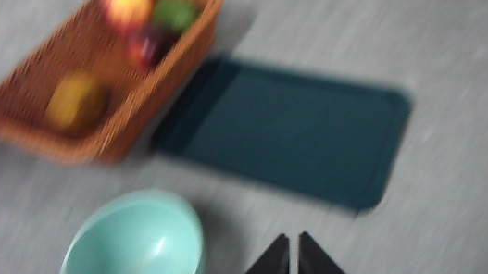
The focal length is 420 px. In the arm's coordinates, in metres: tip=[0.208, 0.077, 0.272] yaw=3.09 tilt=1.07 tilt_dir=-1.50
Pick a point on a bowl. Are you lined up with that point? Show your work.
Bowl: at (132, 265)
Going straight down, the gripper lands: below the image
Gap right in the image ≈ -0.202 m
Gap up in the image ≈ 0.112 m
Image right, in the arm's axes = (cos(yaw), sin(yaw)) = (cos(3.09), sin(3.09)) = (-0.999, 0.052)
Image up, in the arm's axes = (-sin(yaw), cos(yaw)) = (-0.052, -0.999)
Move = gap right × image right + gap up × image up = -0.202 × (-0.999, 0.052) + 0.112 × (-0.052, -0.999) = (0.196, -0.122) m
Target = tip + move = (0.208, 0.077) + (0.196, -0.122) = (0.404, -0.045) m
Distance to move = √(0.196² + (-0.122)²) = 0.231 m
Lined up (within 0.02 m)? 0.231 ≥ 0.02, so no
